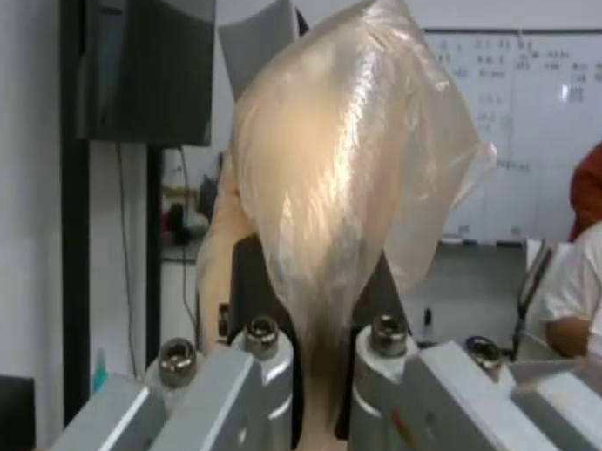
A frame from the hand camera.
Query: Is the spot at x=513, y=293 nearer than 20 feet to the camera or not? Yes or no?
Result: yes
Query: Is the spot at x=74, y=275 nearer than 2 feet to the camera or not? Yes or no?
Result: no
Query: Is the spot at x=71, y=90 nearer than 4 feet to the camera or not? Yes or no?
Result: yes
